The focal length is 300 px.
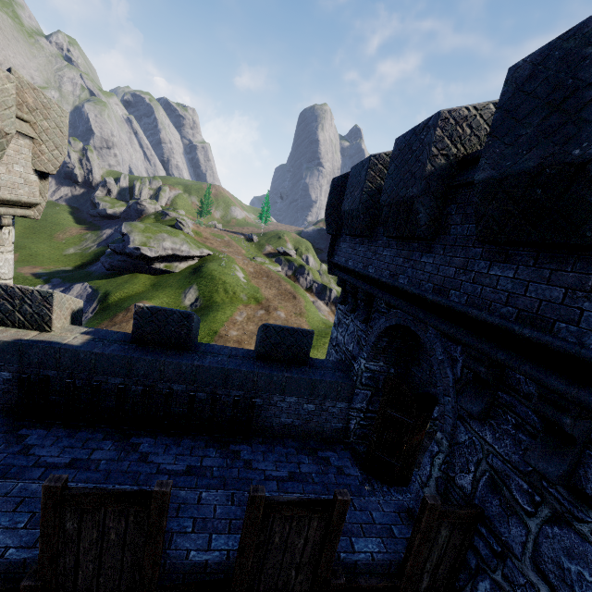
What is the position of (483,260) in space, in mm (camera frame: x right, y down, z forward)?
(2306, -438, 3645)

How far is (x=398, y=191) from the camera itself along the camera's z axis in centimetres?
504

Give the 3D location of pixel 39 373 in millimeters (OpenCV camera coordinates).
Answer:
(-5427, 1633, 6258)

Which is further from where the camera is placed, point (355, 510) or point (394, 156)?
point (394, 156)

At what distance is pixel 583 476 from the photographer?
2.69 meters

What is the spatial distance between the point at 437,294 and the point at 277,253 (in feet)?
208

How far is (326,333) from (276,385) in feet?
99.1

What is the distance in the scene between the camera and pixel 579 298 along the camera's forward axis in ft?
8.33

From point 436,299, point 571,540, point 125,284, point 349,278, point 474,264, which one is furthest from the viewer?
point 125,284

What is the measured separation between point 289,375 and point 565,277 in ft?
18.1

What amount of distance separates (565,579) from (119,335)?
330 inches

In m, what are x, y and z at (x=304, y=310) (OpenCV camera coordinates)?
(1.27, 2.08, 42.84)

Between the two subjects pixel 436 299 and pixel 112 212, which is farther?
pixel 112 212

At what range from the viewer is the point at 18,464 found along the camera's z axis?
5273 millimetres

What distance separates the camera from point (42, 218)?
64312mm

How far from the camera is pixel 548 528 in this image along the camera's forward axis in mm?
2896

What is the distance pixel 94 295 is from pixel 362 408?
145 ft

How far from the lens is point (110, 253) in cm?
4984

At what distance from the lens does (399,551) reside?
13.2ft

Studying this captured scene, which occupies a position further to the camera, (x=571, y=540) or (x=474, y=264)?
(x=474, y=264)

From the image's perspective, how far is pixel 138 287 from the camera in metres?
41.8

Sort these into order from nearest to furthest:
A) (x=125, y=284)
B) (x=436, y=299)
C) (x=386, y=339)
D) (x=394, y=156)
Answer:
(x=436, y=299) < (x=394, y=156) < (x=386, y=339) < (x=125, y=284)

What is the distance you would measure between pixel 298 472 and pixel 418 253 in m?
5.18
